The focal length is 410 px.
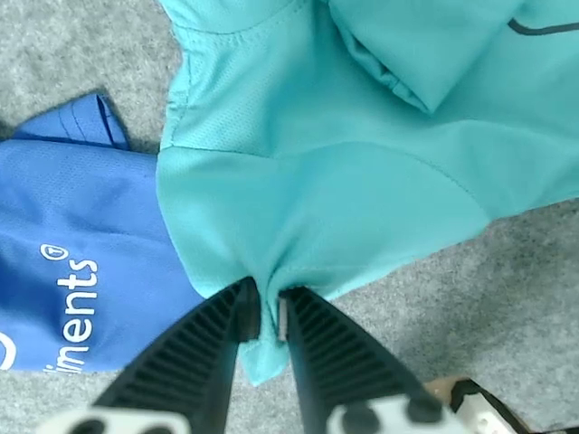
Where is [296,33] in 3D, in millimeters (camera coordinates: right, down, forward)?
(3, -70, 156)

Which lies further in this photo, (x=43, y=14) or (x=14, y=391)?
(x=14, y=391)

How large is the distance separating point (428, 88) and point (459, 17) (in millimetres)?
26

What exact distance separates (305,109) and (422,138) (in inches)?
1.81

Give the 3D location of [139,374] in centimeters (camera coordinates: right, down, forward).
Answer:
(-3.2, 3.4, 8.7)

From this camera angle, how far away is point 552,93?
0.546 feet

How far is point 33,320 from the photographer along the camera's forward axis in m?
0.197

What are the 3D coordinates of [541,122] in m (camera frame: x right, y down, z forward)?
(0.103, -0.039, 0.167)

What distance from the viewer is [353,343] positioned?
0.321 ft

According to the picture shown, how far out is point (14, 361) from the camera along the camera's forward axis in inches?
8.49

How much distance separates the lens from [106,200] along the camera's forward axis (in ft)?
0.632

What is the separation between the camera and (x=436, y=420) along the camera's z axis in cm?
7.2

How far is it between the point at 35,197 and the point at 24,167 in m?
0.014

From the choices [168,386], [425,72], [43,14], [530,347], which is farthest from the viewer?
[530,347]

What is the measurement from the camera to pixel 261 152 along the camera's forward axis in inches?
6.10

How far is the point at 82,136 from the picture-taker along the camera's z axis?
0.186 m

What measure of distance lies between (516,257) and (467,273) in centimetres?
2.6

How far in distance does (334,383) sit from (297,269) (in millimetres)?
55

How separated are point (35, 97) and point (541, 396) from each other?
0.319 metres

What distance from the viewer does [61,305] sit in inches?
8.16

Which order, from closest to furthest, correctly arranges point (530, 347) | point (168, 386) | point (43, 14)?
point (168, 386) < point (43, 14) < point (530, 347)

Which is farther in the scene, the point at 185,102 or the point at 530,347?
the point at 530,347

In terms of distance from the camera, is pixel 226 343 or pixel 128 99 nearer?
pixel 226 343
